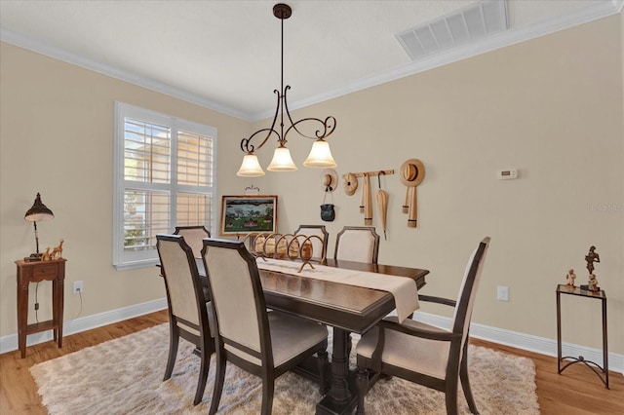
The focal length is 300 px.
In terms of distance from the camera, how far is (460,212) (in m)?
2.88

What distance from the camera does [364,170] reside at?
138 inches

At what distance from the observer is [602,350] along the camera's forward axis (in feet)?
7.45

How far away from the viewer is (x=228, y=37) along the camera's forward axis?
2613 millimetres

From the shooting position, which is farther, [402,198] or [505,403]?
[402,198]

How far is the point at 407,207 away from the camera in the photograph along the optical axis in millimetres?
3156

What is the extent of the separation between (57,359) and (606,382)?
4028 millimetres

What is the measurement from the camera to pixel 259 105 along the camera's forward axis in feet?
14.1

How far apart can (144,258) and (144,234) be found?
28 cm

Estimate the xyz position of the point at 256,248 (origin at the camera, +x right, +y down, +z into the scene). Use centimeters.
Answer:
(-43, 32, 232)

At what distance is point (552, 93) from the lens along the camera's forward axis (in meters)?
2.46

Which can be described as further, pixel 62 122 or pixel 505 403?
pixel 62 122

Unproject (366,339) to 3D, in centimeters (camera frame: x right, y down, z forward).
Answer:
(30, 74, 167)

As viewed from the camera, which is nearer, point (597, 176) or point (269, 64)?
point (597, 176)

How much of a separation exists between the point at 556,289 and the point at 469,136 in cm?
146

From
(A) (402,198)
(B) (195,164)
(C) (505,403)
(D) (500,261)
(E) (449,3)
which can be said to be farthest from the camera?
(B) (195,164)

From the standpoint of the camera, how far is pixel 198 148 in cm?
404

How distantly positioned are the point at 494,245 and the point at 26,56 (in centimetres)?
452

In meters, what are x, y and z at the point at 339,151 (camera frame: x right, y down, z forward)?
(0.35, -0.70, 3.72)

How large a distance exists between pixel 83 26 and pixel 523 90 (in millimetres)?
3735

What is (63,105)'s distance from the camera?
2875 millimetres

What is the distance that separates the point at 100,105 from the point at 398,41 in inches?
120

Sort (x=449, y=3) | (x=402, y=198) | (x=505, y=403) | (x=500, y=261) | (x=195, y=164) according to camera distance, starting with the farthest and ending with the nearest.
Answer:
(x=195, y=164) → (x=402, y=198) → (x=500, y=261) → (x=449, y=3) → (x=505, y=403)
